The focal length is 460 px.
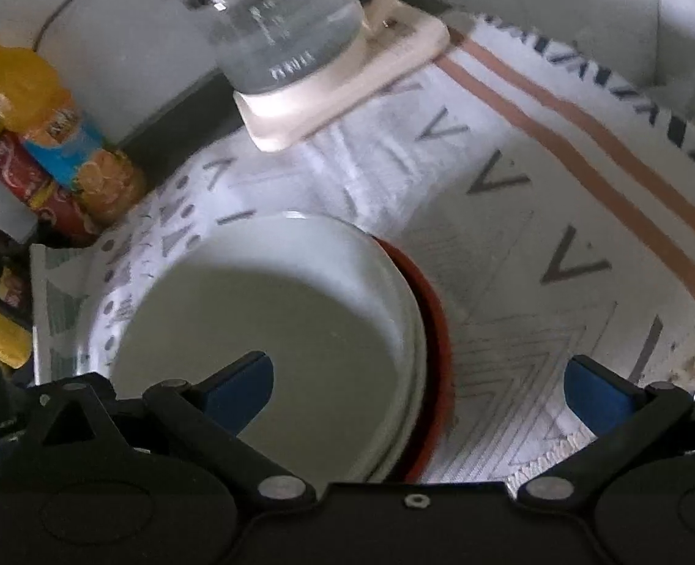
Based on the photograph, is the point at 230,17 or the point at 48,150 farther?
the point at 48,150

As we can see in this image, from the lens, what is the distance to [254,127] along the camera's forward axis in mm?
435

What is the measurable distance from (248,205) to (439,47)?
241 millimetres

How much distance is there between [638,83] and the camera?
80.9 centimetres

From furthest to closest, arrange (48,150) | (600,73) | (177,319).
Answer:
(48,150) > (600,73) > (177,319)

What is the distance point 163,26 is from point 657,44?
38.70 inches

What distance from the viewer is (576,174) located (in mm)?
279

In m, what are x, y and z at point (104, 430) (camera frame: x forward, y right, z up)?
(0.070, -0.044, -0.027)

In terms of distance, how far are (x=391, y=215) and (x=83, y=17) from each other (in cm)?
43.1

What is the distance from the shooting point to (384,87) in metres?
0.42

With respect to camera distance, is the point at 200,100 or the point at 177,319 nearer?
the point at 177,319

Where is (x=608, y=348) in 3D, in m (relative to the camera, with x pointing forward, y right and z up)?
(0.221, 0.143, -0.039)

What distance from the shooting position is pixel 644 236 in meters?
0.24

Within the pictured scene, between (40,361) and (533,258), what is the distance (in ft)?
1.56

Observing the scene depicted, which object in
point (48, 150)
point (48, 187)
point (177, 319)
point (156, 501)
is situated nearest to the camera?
point (156, 501)

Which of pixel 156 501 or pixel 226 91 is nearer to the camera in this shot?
pixel 156 501

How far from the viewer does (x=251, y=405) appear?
11.9 cm

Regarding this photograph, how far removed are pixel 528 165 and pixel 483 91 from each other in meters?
0.11

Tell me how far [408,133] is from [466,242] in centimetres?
13.0

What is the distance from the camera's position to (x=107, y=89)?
0.47 metres

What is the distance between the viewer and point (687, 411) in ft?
0.22

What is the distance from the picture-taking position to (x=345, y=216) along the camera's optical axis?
351 millimetres

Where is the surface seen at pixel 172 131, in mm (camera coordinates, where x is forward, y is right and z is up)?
(527, -227, 185)
